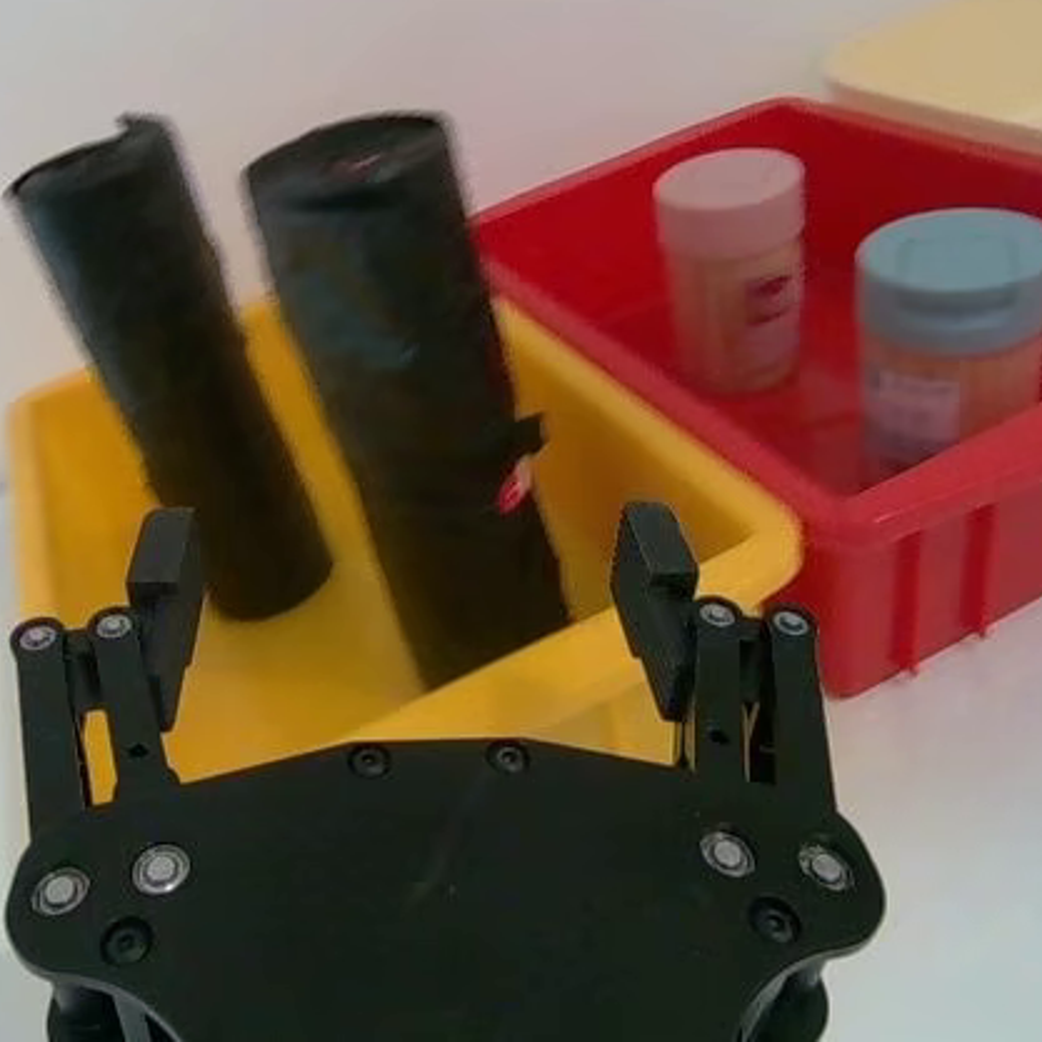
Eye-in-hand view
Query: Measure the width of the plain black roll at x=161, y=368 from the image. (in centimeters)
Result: 4.2 centimeters
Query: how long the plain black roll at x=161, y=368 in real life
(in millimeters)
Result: 158 millimeters
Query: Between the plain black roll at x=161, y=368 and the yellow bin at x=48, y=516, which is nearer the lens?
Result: the plain black roll
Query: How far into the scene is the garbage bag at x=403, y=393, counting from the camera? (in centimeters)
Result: 21.6 centimeters
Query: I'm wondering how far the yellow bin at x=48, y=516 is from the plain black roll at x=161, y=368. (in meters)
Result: 0.079 meters
